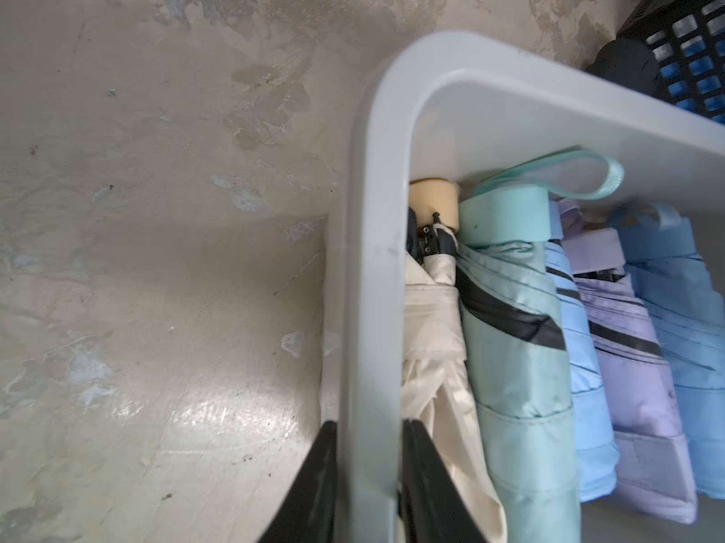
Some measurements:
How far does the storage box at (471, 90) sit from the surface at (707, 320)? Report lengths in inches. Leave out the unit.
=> 7.9
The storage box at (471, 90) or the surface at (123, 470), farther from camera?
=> surface at (123, 470)
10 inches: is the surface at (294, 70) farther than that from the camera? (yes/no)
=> no
